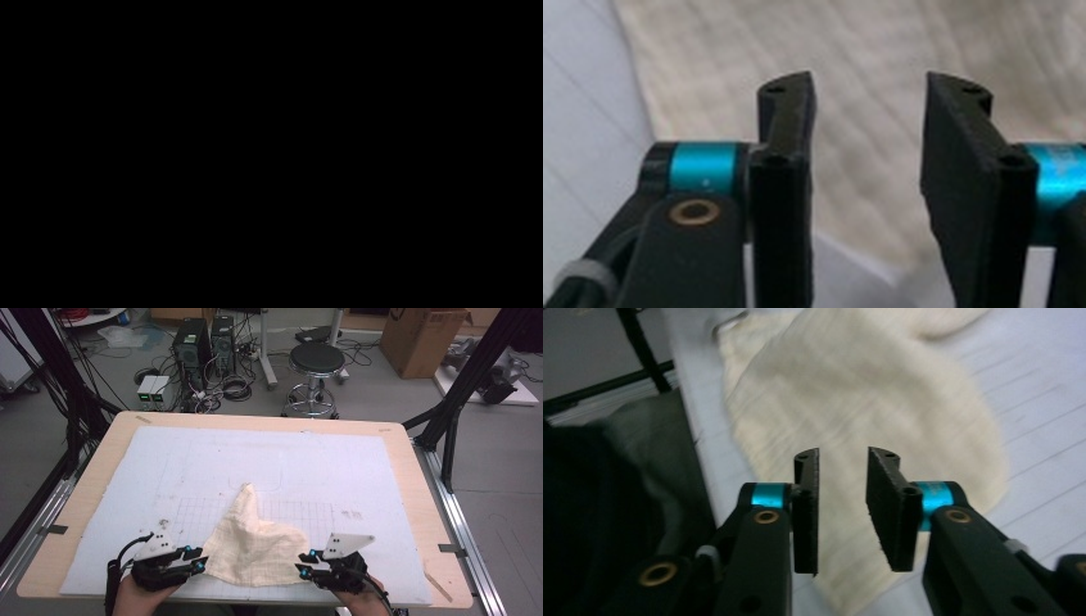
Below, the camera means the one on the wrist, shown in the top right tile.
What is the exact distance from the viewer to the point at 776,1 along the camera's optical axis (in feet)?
0.583

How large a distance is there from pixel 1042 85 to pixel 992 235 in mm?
122

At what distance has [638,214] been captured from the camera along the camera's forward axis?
0.078 m

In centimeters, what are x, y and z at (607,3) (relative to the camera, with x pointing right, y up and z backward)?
(-6.6, 4.8, -17.7)

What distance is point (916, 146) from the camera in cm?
16.9

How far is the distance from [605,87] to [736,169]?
9.8 centimetres

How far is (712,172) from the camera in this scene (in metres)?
0.081

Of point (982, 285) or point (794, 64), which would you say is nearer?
point (982, 285)

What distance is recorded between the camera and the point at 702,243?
0.066 m

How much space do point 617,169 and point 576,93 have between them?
2.8 centimetres

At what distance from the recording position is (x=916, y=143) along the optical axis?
0.555ft

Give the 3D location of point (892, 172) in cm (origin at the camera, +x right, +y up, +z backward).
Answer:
(2.2, -0.5, -16.4)

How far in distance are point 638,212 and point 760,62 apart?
0.102 metres

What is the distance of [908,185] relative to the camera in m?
0.163

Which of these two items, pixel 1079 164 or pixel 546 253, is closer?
pixel 1079 164

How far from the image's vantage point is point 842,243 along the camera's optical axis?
15.2 cm

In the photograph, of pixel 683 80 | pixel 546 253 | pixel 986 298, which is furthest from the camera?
pixel 683 80

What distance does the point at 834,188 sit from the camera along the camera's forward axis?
6.25 inches

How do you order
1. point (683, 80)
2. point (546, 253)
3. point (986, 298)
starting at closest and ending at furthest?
point (986, 298)
point (546, 253)
point (683, 80)

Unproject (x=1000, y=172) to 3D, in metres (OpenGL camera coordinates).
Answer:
(0.024, -0.002, -0.073)

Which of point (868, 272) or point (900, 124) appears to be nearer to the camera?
point (868, 272)

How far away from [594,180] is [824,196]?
6.0 cm
